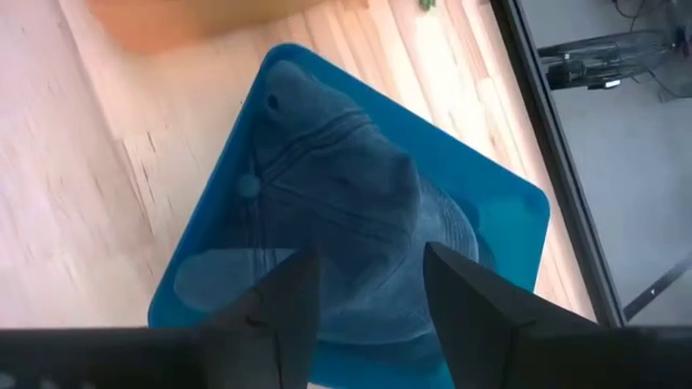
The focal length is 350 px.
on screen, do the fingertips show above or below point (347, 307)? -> above
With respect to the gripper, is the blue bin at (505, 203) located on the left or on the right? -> right
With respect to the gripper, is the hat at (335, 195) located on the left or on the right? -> left
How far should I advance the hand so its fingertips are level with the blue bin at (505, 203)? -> 18.9 centimeters
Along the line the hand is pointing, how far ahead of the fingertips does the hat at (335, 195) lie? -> 11.7 centimeters
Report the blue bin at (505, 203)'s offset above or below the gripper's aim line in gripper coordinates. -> 5.8 centimeters down
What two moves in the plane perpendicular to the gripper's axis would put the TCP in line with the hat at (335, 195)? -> 1.6 centimeters left; 2.3 centimeters down
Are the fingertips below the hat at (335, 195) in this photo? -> yes
